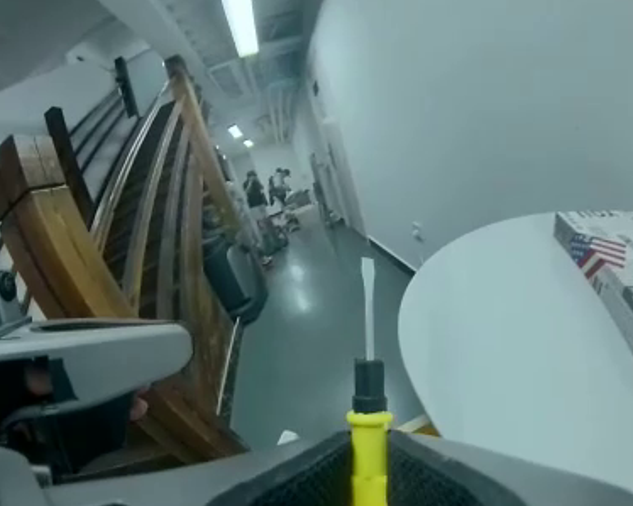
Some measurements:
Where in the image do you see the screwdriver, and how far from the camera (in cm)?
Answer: column 369, row 493, 7.6 cm
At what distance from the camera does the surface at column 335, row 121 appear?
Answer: 249.8 cm
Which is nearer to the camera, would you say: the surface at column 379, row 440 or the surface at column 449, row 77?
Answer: the surface at column 379, row 440
